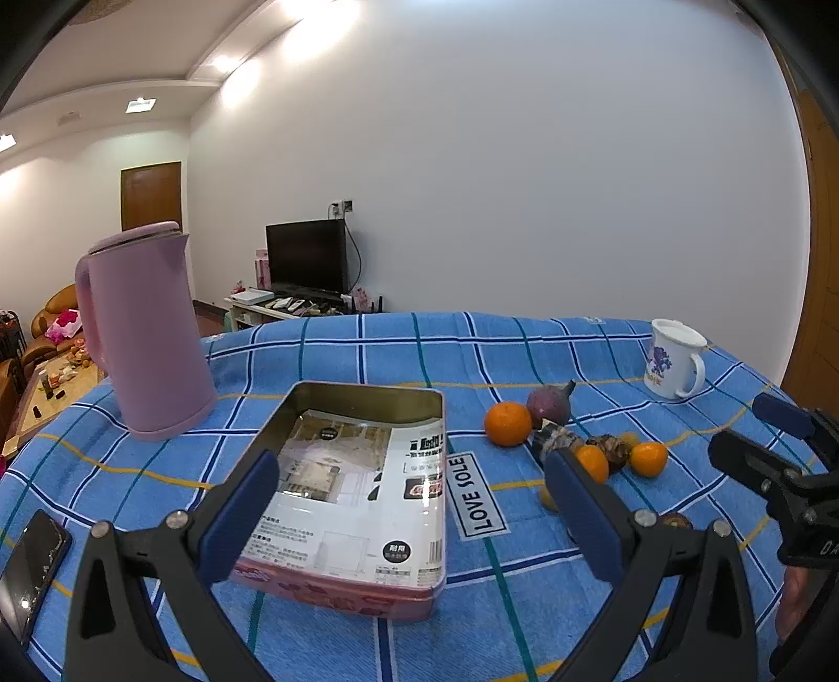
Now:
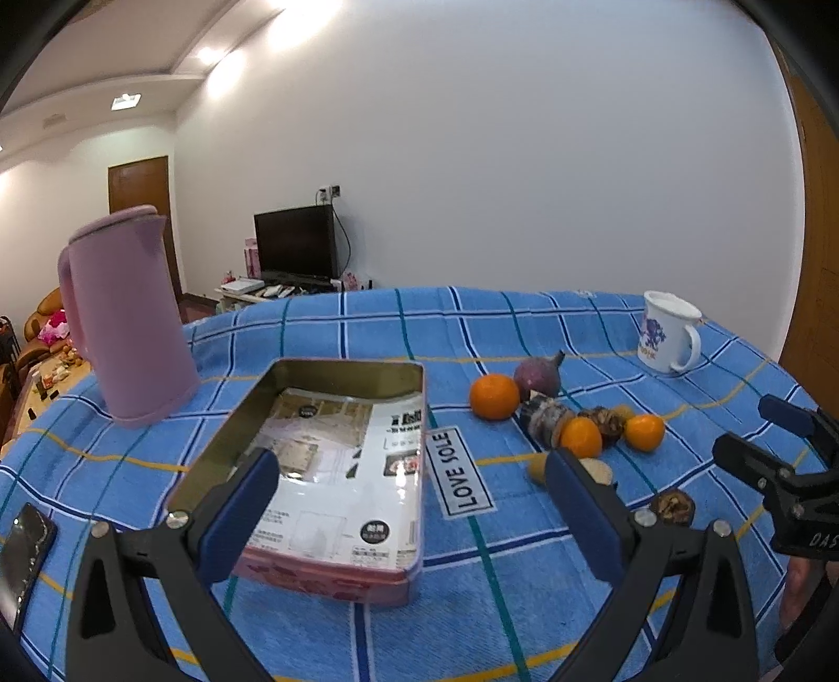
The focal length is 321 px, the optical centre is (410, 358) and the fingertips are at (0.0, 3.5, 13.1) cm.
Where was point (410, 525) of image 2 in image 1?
[430, 545]
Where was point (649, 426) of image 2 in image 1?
[654, 453]
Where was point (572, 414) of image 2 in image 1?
[581, 442]
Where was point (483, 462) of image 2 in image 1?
[497, 487]
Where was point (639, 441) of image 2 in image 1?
[643, 467]
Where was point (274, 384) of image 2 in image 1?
[295, 406]
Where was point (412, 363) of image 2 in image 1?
[431, 391]
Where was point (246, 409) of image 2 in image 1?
[269, 430]
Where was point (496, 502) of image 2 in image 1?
[509, 524]
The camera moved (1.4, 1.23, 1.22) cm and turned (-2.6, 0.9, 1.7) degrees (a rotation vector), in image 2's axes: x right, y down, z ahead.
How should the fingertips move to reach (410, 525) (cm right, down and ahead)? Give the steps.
Match in image 1: (430, 545)
Lens distortion: too large to triangulate
Depth: about 18.7 cm
Right of the camera: about 0.0 cm
Down from the camera: about 10.7 cm
Offset = (right, down, depth) - fingertips = (0.0, 10.7, 18.7) - (0.0, 3.5, 13.1) = (0.0, 7.2, 5.6) cm
Would the fingertips close on that exact spot? no
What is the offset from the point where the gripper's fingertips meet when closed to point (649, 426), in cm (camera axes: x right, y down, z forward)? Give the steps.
Match in image 1: (654, 453)
Lens distortion: too large to triangulate
Depth: about 22.4 cm
Right of the camera: about 21.4 cm
Down from the camera: about 6.0 cm
Offset = (right, down, depth) - fingertips = (21.4, 6.0, 22.4) - (0.0, 3.5, 13.1) = (21.4, 2.5, 9.3) cm
Would the fingertips close on that exact spot? no
